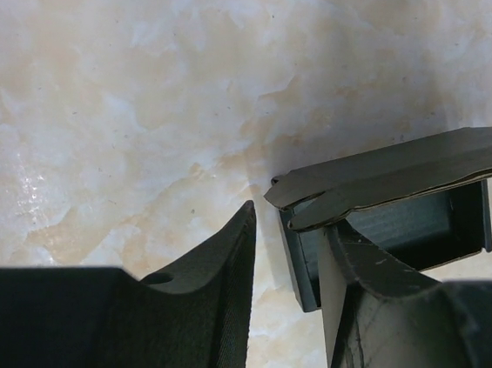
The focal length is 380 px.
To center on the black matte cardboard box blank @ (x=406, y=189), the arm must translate right.
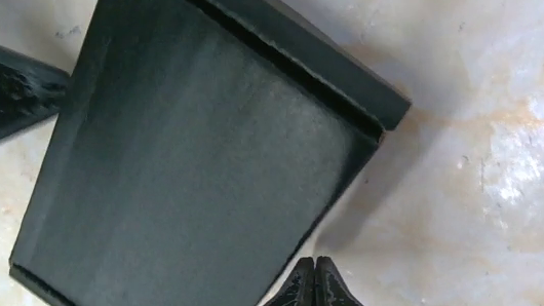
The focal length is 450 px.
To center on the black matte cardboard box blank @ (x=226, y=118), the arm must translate left.
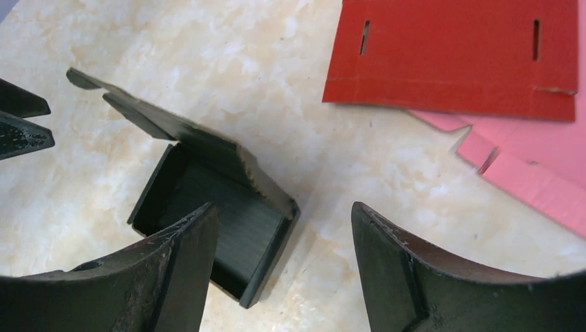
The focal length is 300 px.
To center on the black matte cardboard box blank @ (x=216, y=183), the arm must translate left.
